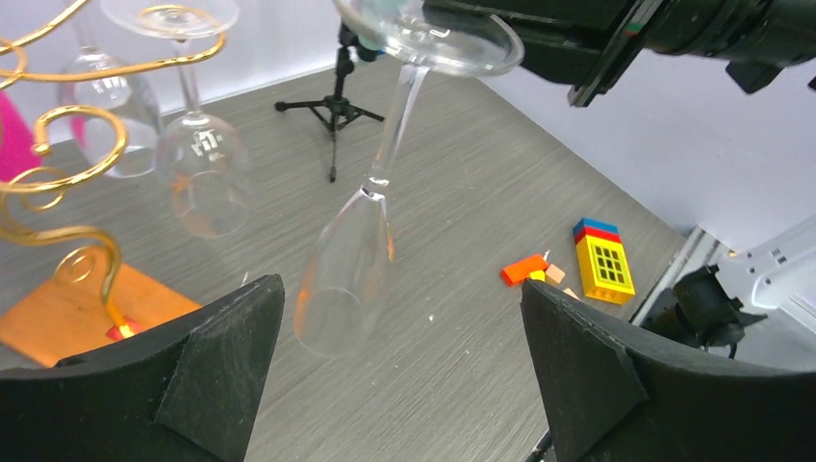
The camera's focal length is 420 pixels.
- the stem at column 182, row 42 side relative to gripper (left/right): left
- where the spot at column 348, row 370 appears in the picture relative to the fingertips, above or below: below
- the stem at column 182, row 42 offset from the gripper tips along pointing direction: 0.150 meters
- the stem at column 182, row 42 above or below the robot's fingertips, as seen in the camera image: above
